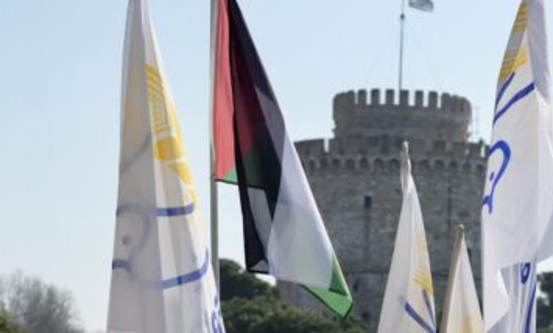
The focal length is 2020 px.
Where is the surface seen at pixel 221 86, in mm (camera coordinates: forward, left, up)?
(9777, 262, 386)

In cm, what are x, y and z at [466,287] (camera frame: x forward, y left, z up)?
(1139, -107, -68)

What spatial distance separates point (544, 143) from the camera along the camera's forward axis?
390 inches

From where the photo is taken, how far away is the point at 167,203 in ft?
27.3

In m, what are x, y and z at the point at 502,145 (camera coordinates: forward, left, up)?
(9.99, -1.12, 0.10)

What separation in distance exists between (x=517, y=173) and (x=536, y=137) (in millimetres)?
205

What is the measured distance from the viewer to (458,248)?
37.8 feet

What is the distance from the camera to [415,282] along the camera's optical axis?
471 inches

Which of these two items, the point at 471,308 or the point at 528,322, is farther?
the point at 471,308

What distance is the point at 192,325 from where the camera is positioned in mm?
8025

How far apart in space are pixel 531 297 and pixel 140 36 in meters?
2.26

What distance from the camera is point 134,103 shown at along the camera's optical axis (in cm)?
866

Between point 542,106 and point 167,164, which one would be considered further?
point 542,106

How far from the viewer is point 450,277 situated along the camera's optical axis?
11535 mm

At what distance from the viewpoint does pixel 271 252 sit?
9.35 m

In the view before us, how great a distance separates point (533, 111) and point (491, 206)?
1.77ft

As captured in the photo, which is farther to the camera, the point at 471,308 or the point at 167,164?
the point at 471,308

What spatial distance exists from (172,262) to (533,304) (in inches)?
87.0

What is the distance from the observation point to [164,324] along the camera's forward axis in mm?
7985

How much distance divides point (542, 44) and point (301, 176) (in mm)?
1608

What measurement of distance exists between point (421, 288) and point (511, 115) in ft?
6.77
